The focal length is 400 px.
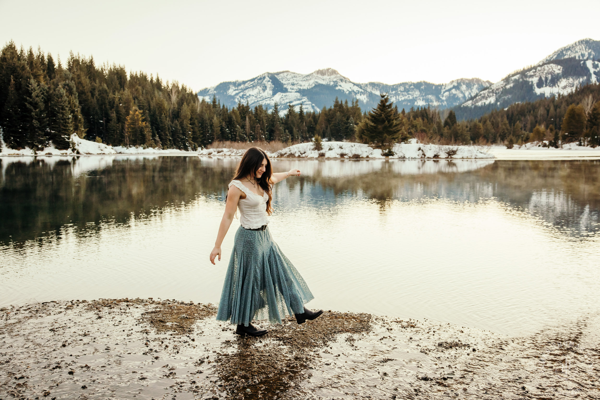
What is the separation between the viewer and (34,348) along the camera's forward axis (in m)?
4.15

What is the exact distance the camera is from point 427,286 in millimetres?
6590

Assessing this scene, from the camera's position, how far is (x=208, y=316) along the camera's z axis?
5.19 meters

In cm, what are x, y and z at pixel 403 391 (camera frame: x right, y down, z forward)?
(88, 163, 340)

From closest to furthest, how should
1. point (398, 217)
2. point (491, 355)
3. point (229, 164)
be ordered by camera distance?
point (491, 355)
point (398, 217)
point (229, 164)

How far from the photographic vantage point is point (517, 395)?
3.33 m

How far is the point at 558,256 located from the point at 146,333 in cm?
803

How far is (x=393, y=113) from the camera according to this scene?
2462 inches

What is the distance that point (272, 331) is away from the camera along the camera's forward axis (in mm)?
4777

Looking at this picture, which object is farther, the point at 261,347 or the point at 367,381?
the point at 261,347

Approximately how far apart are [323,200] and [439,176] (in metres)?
14.7

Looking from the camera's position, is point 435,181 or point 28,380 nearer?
point 28,380

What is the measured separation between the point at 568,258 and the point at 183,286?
749 cm

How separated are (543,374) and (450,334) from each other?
3.72 ft

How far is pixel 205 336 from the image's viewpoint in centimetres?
456

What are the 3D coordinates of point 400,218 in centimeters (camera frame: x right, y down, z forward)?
(324, 59, 1285)

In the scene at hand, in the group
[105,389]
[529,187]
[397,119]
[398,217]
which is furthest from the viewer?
[397,119]

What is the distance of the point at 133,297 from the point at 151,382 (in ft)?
9.25

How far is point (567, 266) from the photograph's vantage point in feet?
24.9

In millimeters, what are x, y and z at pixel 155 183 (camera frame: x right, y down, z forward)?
(-8293, -967, 23016)

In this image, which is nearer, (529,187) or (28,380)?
(28,380)

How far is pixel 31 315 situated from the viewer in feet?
16.7

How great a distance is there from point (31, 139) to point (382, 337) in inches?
2945
